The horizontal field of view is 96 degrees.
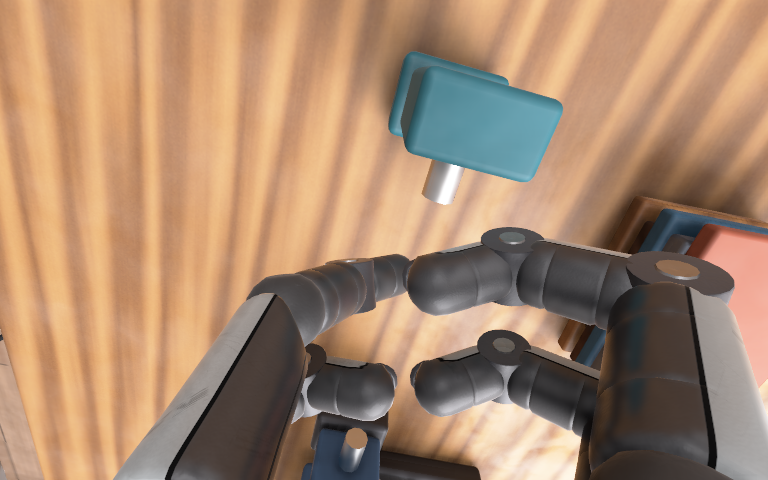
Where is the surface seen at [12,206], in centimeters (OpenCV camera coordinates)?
(-28.0, -2.5, 26.2)

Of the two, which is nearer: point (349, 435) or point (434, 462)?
point (349, 435)

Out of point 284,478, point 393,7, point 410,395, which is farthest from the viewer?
point 284,478

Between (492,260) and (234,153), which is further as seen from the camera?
(234,153)

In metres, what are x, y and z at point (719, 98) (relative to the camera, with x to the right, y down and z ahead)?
(0.214, -0.090, 0.222)

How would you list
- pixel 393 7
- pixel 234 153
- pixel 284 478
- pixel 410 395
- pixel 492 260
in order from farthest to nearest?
pixel 284 478
pixel 410 395
pixel 234 153
pixel 393 7
pixel 492 260

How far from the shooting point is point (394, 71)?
218mm

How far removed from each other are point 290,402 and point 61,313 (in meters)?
0.36

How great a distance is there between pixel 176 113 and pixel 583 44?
262 millimetres

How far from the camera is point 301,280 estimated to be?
0.08 m

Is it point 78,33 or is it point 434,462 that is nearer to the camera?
point 78,33

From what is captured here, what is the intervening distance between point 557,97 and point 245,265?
25.6 centimetres

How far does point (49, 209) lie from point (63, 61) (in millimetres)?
112

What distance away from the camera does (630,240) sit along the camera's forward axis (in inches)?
9.90

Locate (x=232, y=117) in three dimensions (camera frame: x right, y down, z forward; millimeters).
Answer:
(-101, -82, 232)

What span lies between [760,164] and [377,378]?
0.31m

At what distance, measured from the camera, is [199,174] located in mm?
249

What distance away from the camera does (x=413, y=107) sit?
0.400 feet

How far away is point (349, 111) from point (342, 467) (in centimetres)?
24.9

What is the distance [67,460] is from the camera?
0.40 meters

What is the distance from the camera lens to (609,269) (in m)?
0.08

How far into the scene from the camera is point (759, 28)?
0.20 metres

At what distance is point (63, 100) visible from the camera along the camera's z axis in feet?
0.75
